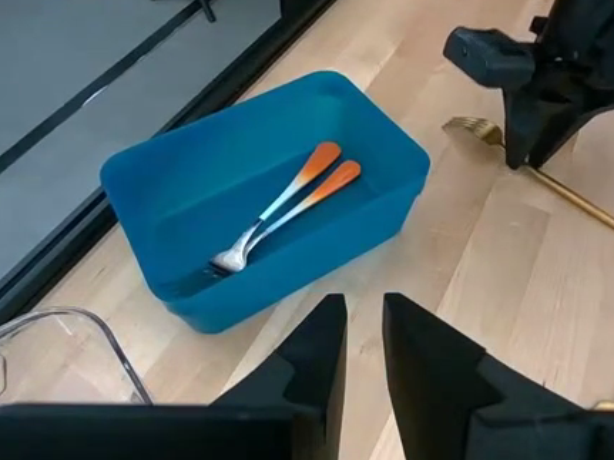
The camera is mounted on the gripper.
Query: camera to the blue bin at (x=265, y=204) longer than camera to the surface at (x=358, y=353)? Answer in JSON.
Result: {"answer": true}
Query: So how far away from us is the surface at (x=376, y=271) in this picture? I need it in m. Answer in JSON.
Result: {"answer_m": 0.319}
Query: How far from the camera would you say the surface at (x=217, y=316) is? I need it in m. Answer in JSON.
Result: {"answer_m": 0.276}
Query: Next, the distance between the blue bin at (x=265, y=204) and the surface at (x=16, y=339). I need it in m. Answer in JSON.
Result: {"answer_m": 0.191}
